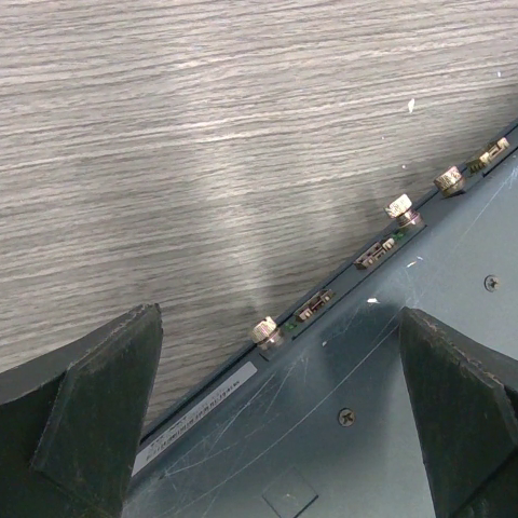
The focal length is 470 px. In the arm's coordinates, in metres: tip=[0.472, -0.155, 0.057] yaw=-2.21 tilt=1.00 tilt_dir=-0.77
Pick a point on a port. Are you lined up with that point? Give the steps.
Port: pixel (377, 250)
Where the gripper would land, going straight down: (261, 317)
Gap right in the picture ~ 0.036 m
Gap up in the picture ~ 0.024 m
Picture right, in the arm's axes = (cos(yaw), sin(yaw)) = (cos(-2.21), sin(-2.21)) = (-0.597, -0.803)
Picture up, in the arm's axes = (-sin(yaw), cos(yaw)) = (0.803, -0.597)
Move = gap right * picture right + gap up * picture up = 0.036 * (-0.597, -0.803) + 0.024 * (0.803, -0.597) = (-0.002, -0.043) m
Target = tip + move = (0.472, -0.155) + (-0.002, -0.043) = (0.470, -0.198) m
Distance to move = sqrt((-0.002)**2 + (-0.043)**2) = 0.043 m
Lined up (within 0.02 m)? 0.043 >= 0.02, so no
